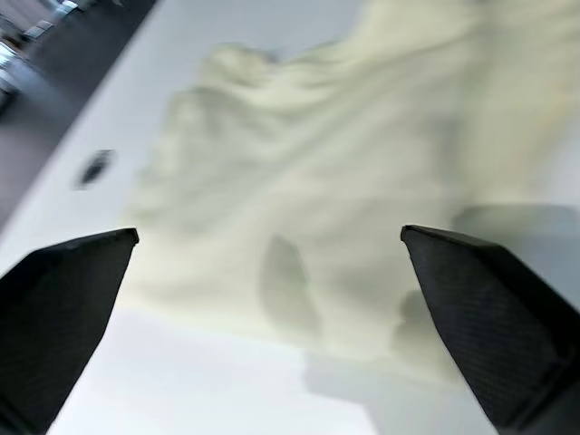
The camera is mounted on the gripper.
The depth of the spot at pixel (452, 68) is 0.177 m.
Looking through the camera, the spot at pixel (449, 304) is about 0.074 m away.
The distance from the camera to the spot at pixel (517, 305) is 0.053 m.
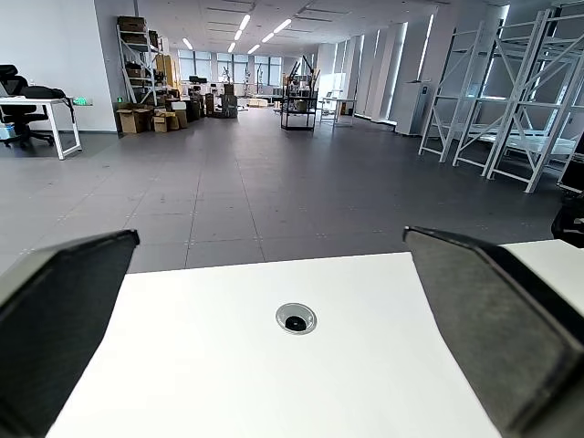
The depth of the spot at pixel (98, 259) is 0.075 m.
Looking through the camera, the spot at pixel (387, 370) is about 0.345 m away.
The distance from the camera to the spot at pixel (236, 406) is 0.295 m.
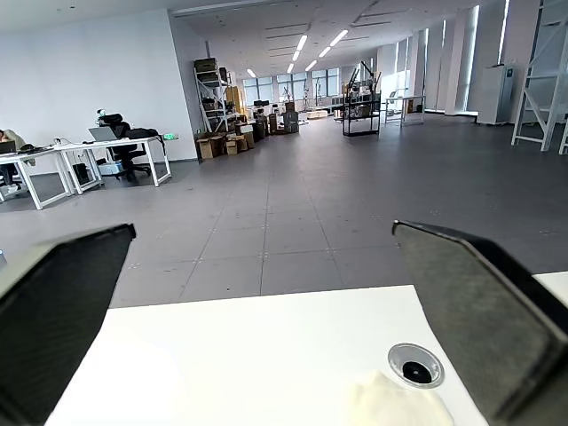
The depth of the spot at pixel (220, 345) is 0.393 m.
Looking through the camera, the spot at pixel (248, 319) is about 0.437 m away.
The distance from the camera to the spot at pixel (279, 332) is 0.405 m.
